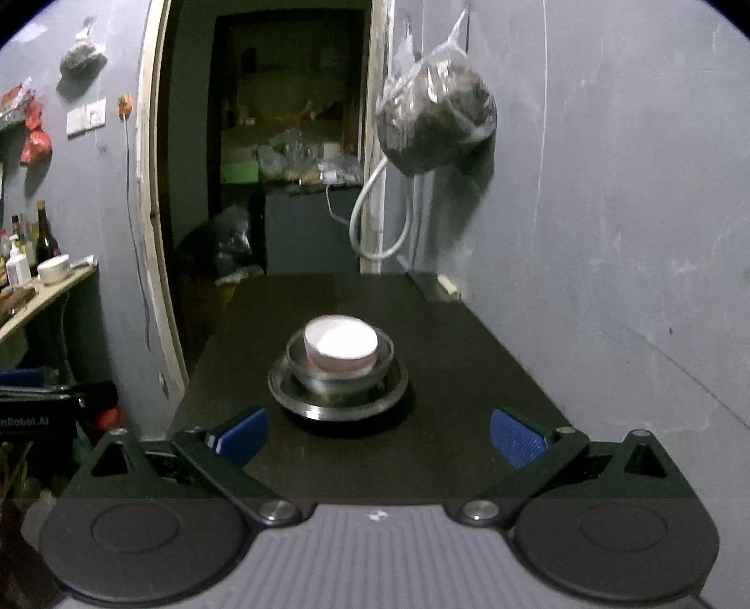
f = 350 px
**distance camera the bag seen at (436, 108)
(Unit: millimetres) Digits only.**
497

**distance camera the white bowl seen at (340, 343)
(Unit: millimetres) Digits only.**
391

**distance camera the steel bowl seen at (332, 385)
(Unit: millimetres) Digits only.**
364

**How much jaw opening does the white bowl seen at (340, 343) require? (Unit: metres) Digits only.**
0.084

